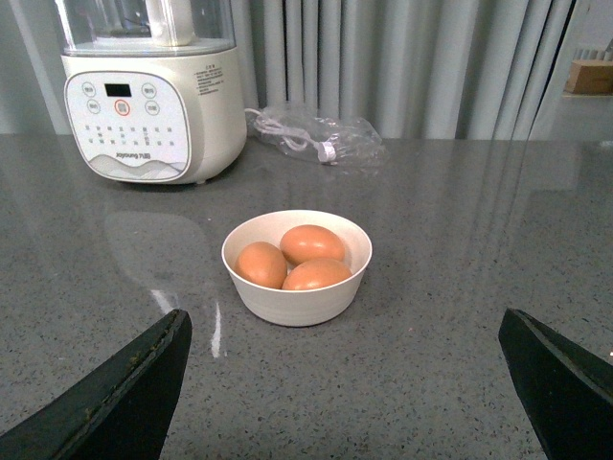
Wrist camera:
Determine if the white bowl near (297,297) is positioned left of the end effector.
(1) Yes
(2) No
1

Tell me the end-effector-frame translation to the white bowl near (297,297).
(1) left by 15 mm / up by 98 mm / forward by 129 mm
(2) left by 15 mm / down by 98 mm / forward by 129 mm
2

